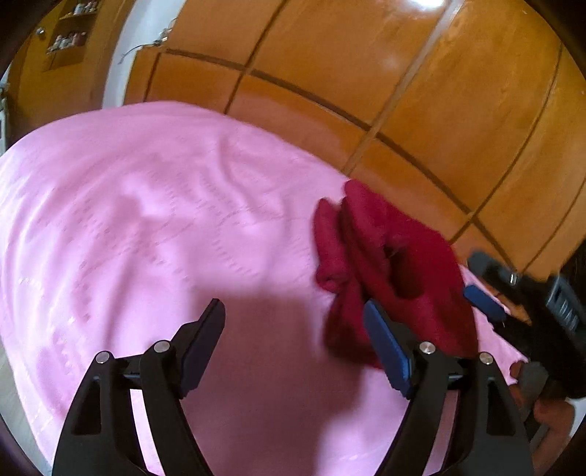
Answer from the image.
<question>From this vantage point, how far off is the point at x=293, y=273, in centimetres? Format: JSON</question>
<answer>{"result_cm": 20.3}</answer>
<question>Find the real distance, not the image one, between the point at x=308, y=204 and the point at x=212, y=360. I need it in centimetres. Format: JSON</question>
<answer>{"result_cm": 24.9}</answer>
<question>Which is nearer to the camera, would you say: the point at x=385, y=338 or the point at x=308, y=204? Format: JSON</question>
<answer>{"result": "point at x=385, y=338"}</answer>
